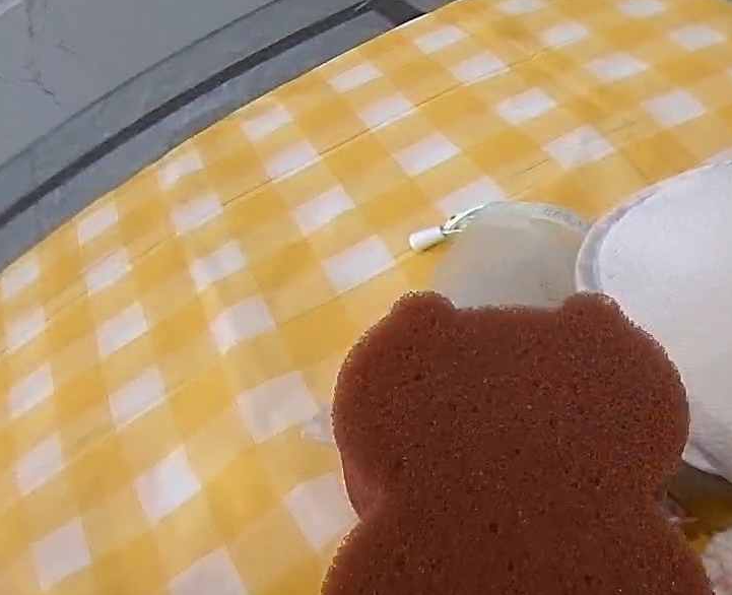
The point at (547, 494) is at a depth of 12 centimeters.
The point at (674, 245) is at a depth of 25 centimeters.
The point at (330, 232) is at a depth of 38 centimeters.
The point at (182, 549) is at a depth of 29 centimeters.
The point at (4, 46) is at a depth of 134 centimeters.
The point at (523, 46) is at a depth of 44 centimeters.
